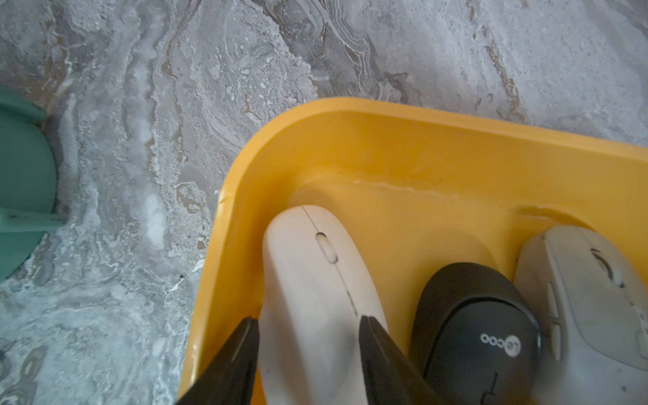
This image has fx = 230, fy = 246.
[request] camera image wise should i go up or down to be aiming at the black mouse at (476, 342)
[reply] Down.
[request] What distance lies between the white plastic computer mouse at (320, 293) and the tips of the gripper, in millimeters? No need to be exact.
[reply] Approximately 17mm.
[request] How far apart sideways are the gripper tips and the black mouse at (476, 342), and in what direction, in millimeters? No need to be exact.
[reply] 74mm to the right.
